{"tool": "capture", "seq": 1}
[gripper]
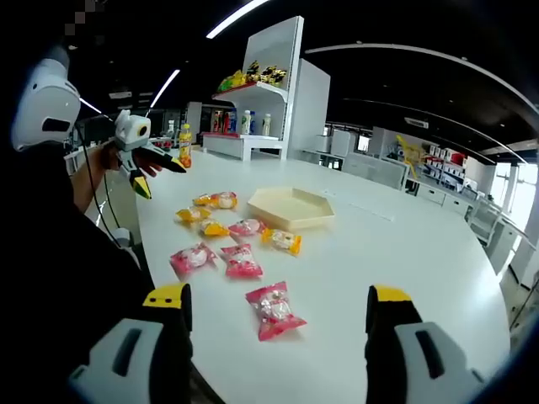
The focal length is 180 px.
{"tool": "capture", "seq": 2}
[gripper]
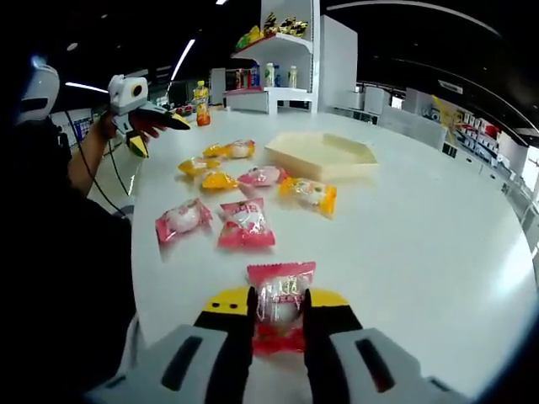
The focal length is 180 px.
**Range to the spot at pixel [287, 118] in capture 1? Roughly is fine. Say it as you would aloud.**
One hundred twenty-two centimetres

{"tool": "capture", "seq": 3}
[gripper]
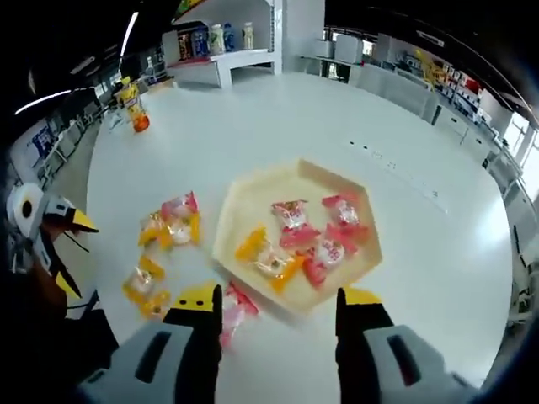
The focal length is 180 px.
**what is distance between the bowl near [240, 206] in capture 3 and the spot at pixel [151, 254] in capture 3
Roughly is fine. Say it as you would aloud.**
Sixteen centimetres

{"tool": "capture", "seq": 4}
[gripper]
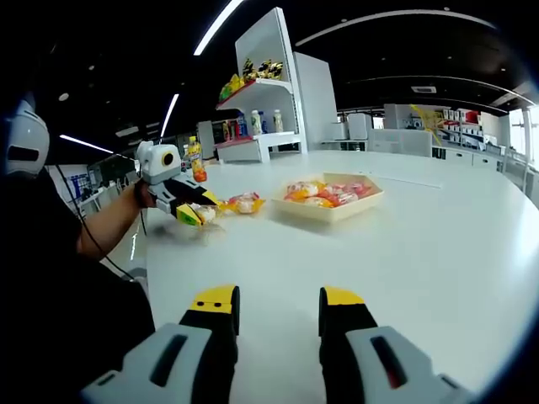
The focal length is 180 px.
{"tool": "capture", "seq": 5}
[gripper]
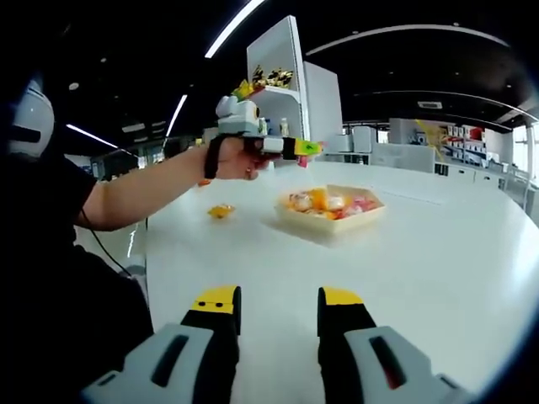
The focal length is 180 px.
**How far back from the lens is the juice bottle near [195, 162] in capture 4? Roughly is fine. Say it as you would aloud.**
Seventy-three centimetres

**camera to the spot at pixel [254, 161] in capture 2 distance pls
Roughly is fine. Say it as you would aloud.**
Thirty-three centimetres

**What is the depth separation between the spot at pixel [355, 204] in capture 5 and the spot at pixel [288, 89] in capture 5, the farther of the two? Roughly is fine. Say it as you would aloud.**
Seventy centimetres

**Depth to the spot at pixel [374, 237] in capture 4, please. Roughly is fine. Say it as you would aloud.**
Twenty-one centimetres

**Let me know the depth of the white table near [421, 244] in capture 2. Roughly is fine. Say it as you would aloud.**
Fifteen centimetres

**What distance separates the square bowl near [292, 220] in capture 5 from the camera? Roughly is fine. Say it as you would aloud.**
Twenty-nine centimetres

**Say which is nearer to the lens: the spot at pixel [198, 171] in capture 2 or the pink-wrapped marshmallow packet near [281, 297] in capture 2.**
The pink-wrapped marshmallow packet near [281, 297] in capture 2

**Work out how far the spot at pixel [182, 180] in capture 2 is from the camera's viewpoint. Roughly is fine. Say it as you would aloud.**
Twenty-seven centimetres

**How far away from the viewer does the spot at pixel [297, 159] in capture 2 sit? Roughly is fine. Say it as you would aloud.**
Twenty-five centimetres

